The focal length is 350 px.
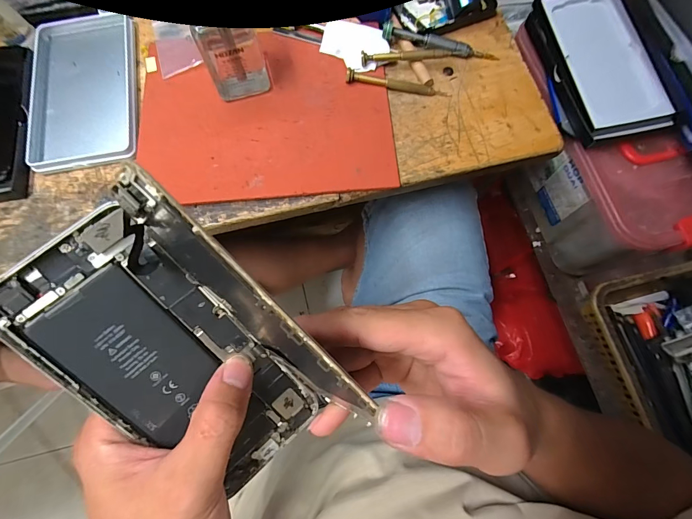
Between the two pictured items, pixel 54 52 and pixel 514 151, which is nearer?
pixel 514 151

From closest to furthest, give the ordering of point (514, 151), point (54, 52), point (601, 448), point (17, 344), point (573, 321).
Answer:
point (17, 344) → point (601, 448) → point (514, 151) → point (54, 52) → point (573, 321)

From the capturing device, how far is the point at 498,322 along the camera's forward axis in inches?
25.75

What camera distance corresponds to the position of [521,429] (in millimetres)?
149

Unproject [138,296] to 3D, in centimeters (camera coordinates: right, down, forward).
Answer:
(-10.0, 1.8, 17.1)

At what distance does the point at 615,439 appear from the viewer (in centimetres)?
27.4

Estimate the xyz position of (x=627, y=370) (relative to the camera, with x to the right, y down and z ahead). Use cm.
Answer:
(31.1, 12.2, 39.1)

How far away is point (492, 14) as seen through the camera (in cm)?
38.6

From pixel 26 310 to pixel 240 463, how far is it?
13.2 cm

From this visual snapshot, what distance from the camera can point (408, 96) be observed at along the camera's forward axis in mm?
364

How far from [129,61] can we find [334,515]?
0.459 metres

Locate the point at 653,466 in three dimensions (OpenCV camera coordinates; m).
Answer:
(0.230, 0.155, 0.264)

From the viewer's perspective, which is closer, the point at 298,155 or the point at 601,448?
the point at 601,448

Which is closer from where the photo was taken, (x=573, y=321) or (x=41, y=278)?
(x=41, y=278)

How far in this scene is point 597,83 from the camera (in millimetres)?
390

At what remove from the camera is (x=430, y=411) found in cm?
13.8

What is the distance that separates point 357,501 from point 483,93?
385mm

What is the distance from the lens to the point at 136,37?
15.36 inches

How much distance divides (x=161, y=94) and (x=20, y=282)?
0.281 meters

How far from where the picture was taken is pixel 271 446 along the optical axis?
0.671 ft

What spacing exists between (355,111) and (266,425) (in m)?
0.294

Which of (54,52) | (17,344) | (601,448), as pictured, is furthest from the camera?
(54,52)

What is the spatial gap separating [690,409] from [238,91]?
587 mm
